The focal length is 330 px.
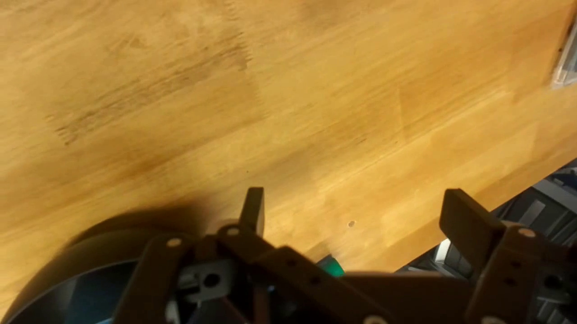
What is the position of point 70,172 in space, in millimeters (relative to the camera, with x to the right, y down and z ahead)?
(-149, 6, 225)

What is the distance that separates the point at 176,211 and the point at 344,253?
0.225 meters

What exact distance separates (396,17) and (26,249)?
0.334m

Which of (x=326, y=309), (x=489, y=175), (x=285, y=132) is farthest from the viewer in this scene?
(x=489, y=175)

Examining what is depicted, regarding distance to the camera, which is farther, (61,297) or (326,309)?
(61,297)

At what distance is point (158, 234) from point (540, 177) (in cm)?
58.6

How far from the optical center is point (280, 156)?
0.294 metres

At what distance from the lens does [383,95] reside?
0.309 meters

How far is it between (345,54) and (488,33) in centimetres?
16.5

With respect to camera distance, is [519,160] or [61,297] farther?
[519,160]

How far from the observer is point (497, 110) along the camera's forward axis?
398 mm

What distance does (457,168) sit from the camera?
424 millimetres

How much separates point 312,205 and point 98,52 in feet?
0.753

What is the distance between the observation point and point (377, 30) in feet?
0.887

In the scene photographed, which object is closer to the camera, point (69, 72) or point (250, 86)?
point (69, 72)

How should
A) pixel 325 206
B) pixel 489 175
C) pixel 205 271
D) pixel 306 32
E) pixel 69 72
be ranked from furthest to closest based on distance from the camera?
pixel 489 175
pixel 325 206
pixel 306 32
pixel 69 72
pixel 205 271

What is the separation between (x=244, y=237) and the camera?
0.112 metres

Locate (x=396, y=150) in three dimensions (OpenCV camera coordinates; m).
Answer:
(0.114, -0.015, 0.355)

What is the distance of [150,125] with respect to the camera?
0.231 meters

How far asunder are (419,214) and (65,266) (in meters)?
0.390

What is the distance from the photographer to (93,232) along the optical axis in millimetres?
254

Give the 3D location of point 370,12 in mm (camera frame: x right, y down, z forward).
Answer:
(63, -119, 259)

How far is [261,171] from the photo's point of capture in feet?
0.961
